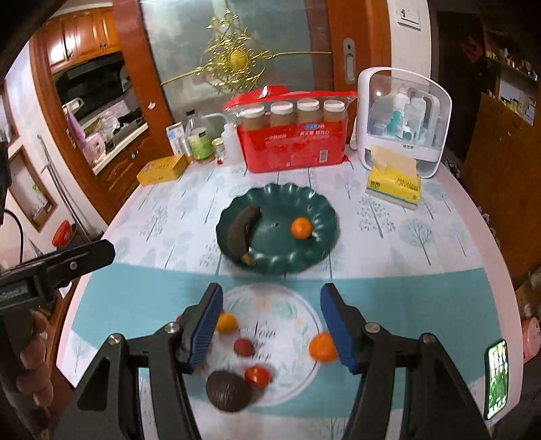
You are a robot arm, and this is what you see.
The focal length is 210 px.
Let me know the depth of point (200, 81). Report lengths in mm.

About 540 millimeters.

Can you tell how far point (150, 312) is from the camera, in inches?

Close to 13.0 inches.

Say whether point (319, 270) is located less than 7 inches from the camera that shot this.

No

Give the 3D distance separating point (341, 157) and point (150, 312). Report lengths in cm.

About 60.6 centimeters.

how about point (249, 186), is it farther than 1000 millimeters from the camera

No

